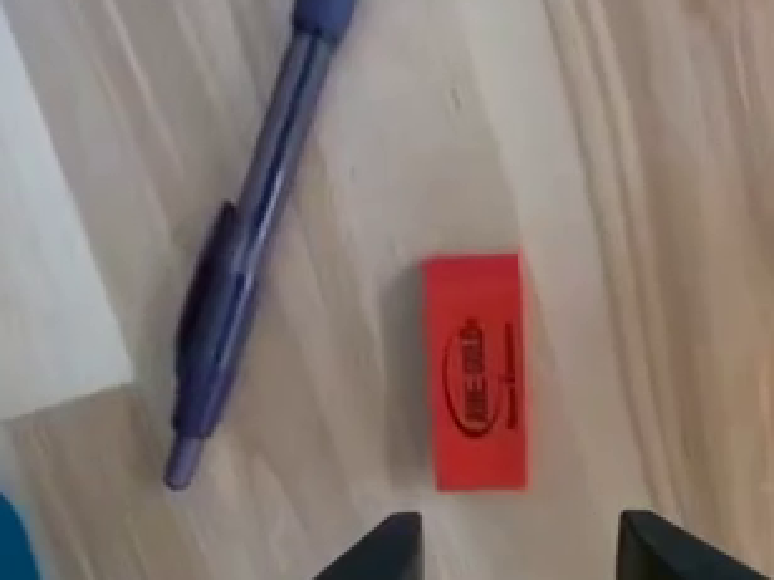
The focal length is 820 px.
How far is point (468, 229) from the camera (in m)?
0.17
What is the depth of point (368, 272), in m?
0.17
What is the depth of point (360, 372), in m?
0.18
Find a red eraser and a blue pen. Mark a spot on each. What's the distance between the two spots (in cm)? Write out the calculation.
Red eraser: pixel (473, 282), depth ≈ 17.0 cm
Blue pen: pixel (222, 300), depth ≈ 16.7 cm
Gap across the image ≈ 5.2 cm
Depth gap = 17.0 − 16.7 = 0.3 cm
Distance = √(gap across the image² + depth gap²) = √(5.2² + 0.3²) = 5.2 cm
